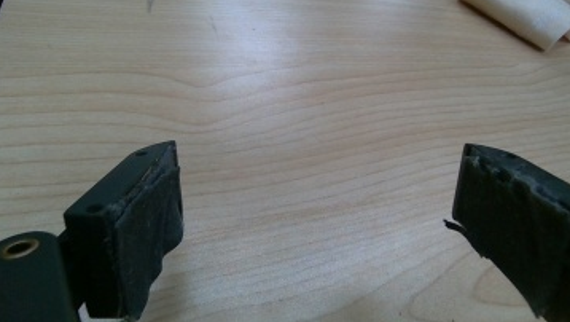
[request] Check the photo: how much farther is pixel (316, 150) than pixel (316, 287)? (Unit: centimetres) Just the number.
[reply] 3.1
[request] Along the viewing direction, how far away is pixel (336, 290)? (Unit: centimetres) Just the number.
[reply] 11.9
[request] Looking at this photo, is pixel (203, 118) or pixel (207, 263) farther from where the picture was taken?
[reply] pixel (203, 118)
